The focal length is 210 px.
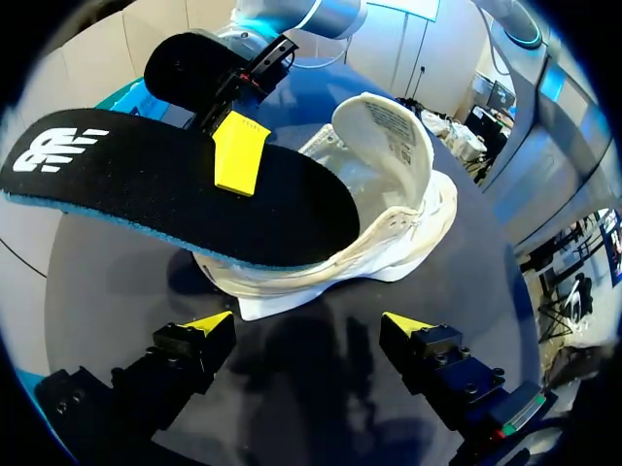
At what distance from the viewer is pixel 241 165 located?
3.51 inches

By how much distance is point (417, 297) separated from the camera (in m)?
0.196

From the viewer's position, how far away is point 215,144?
8.9 centimetres

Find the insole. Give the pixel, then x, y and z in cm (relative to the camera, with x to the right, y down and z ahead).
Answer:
[166,189], at (-5.6, -1.9, 6.5)

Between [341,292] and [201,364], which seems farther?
[341,292]

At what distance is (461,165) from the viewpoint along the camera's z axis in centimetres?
32.0

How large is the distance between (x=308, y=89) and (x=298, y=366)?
0.564 metres

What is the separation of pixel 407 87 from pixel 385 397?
258.4 cm

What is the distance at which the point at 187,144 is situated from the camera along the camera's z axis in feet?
0.254

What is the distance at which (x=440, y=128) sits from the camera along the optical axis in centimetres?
160.4

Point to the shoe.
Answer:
(398,208)

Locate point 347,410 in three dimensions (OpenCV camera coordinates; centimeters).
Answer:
(3.6, 16.3, 14.0)

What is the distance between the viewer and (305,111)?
1.193 ft

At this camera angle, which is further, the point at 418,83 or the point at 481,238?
the point at 418,83

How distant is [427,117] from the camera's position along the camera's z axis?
1.626 m

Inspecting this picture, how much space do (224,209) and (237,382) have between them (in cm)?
16.6

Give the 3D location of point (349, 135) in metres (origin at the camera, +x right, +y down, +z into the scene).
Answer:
(0.028, -0.071, 0.129)

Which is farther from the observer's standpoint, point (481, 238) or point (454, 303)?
point (481, 238)

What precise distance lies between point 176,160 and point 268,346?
168 millimetres
